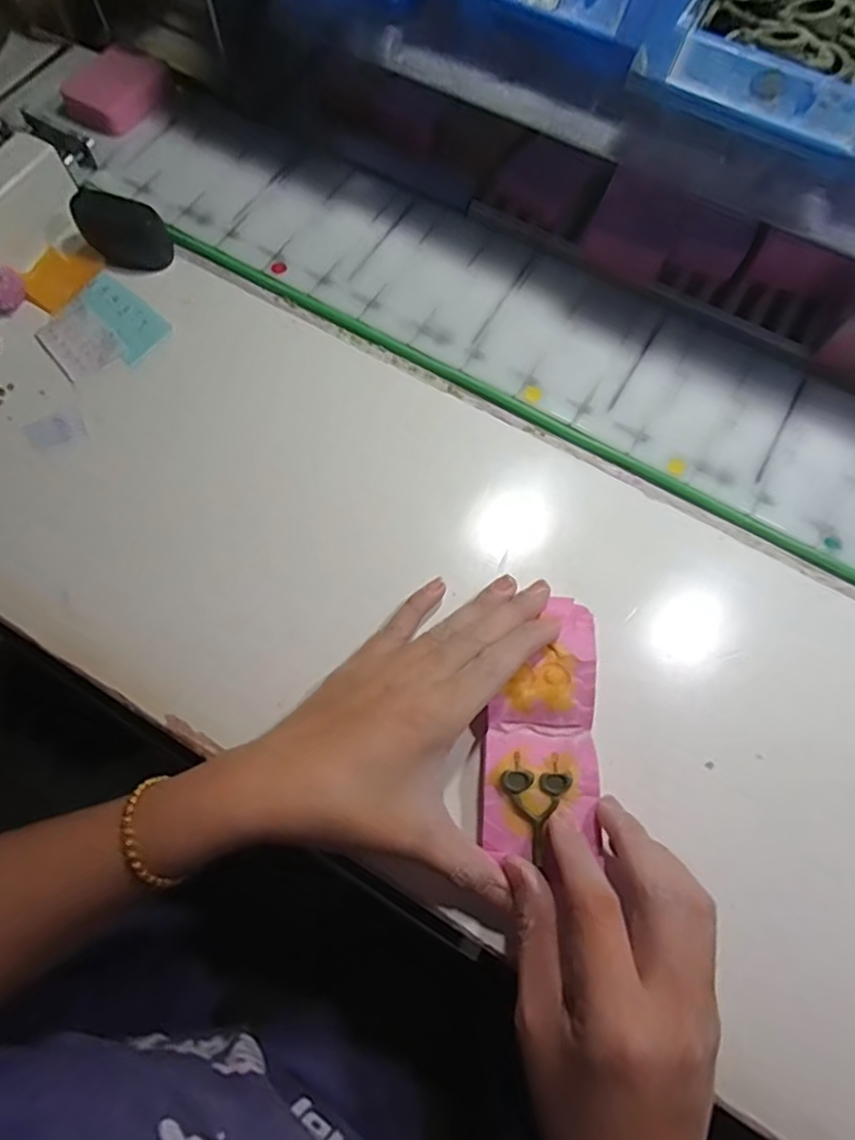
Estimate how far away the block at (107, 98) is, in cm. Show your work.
Edge pixels: (60, 91), (163, 91)
Real span: about 7.4 cm
Apparent span = 163 - 60 = 103 px
Focal length: about 620 px
Depth = focal length * real span / apparent span = 620 * 7.4 / 103 = 44.5 cm
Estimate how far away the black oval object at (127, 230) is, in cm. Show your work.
Edge pixels: (71, 215), (174, 245)
Real span: about 7.0 cm
Apparent span = sqrt((174 - 71)^2 + (245 - 215)^2) = 107 px
Depth = focal length * real span / apparent span = 620 * 7.0 / 107 = 40.6 cm
